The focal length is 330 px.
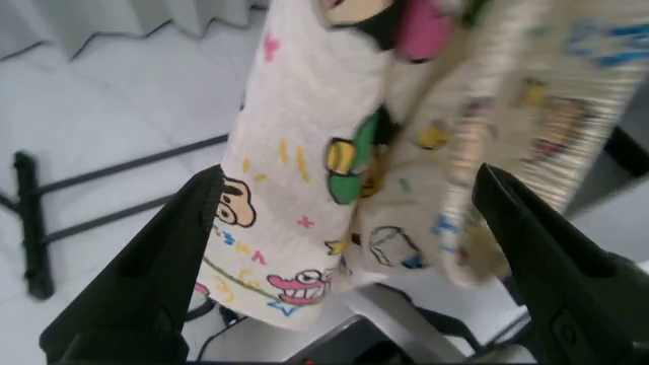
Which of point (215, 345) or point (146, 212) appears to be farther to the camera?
point (146, 212)

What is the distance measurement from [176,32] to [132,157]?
560mm

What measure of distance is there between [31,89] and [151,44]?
0.39 m

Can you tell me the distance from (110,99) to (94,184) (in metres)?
0.31

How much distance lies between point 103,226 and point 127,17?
73.1cm

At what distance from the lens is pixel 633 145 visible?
1.21 metres

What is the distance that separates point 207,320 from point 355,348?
38.3 centimetres

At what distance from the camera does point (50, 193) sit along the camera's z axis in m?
0.83

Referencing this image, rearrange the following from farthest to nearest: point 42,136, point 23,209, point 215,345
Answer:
1. point 42,136
2. point 23,209
3. point 215,345

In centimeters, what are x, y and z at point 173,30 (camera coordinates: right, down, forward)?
(-55.3, -57.8, 120.4)

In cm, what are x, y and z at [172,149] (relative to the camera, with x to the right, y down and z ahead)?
(-43.9, -10.7, 95.7)

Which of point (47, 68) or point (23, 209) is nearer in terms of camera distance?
point (23, 209)

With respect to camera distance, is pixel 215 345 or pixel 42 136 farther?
pixel 42 136

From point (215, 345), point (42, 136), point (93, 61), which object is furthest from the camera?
point (93, 61)

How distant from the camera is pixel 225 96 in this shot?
1.10 metres

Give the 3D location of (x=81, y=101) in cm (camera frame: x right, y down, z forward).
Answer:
(-74.1, -26.0, 99.5)

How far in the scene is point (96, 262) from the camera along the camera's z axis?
2.537 feet

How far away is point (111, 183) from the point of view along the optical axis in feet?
2.87

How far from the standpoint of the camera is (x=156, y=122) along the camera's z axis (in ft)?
3.30

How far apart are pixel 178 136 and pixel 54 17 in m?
0.52

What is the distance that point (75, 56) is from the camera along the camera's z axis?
1.07 m

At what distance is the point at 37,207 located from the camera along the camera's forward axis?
797mm

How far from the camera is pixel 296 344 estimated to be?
52.8 centimetres
